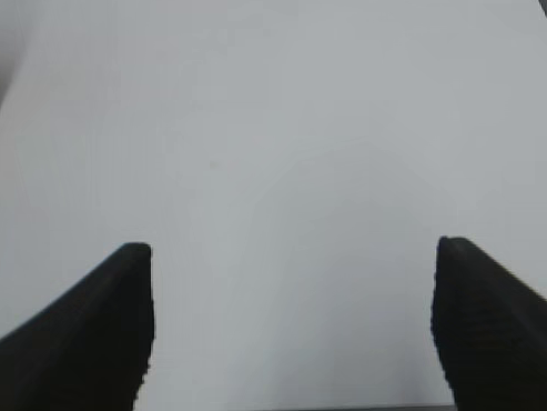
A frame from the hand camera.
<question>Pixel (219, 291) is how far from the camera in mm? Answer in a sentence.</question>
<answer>The distance from the camera to pixel (219, 291) is 383 mm.</answer>
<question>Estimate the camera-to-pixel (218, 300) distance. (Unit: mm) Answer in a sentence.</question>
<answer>Pixel (218, 300) has a depth from the camera of 380 mm.</answer>
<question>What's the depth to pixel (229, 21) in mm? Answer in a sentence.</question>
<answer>Pixel (229, 21) appears at a camera distance of 533 mm.</answer>
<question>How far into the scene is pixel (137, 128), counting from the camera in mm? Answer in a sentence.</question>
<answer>Pixel (137, 128) is at a depth of 465 mm.</answer>
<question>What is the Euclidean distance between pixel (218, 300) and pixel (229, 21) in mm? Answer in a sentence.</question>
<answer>The segment joining pixel (218, 300) and pixel (229, 21) has a length of 291 mm.</answer>
